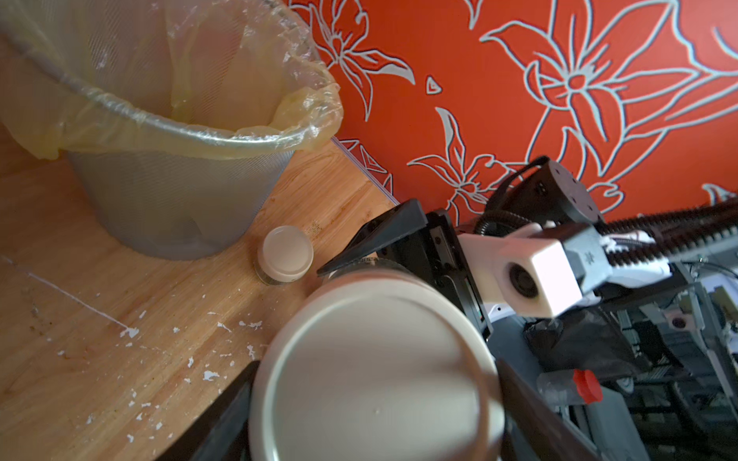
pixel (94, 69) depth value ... 0.308 m
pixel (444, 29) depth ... 0.546 m
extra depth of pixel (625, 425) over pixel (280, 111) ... 0.728 m
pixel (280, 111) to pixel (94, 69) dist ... 0.222 m
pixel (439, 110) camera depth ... 0.640 m
